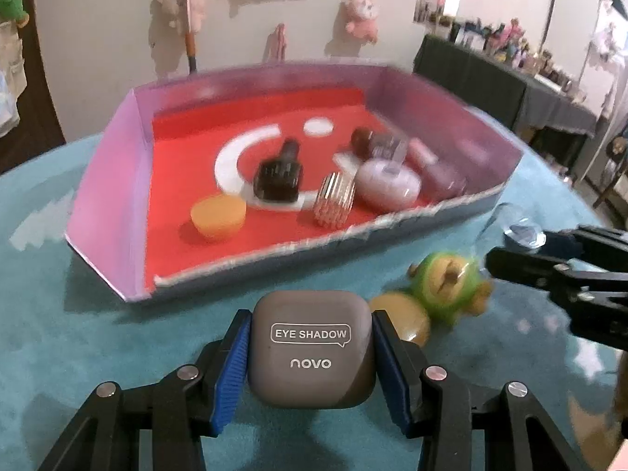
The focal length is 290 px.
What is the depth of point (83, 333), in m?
0.132
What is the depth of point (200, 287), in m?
0.144
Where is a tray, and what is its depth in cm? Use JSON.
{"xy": [107, 189], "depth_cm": 15.0}
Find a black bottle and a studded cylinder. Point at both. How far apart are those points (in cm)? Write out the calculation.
Black bottle: pixel (277, 179), depth ≈ 20.1 cm
Studded cylinder: pixel (333, 199), depth ≈ 18.2 cm
Gap across the image ≈ 4.2 cm
Depth gap = 20.1 − 18.2 = 1.9 cm
Straight-line distance = √(gap across the image² + depth gap²) = √(4.2² + 1.9²) = 4.6 cm
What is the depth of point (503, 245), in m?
0.142
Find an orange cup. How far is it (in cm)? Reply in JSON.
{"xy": [218, 216], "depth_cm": 17.3}
